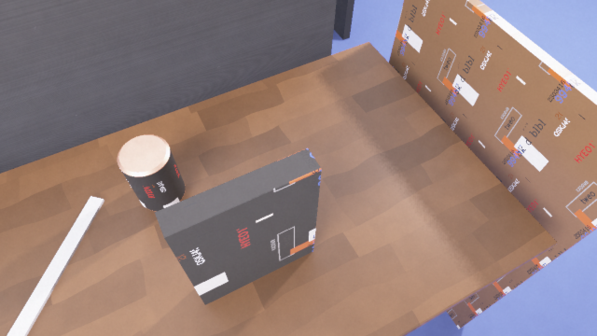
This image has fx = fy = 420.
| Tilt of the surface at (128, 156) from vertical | 90 deg |
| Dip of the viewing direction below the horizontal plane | 56 deg |
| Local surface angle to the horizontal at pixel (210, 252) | 90 deg |
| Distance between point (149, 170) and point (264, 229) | 0.20 m |
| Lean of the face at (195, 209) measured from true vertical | 90 deg |
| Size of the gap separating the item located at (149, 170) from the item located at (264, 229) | 0.14 m |
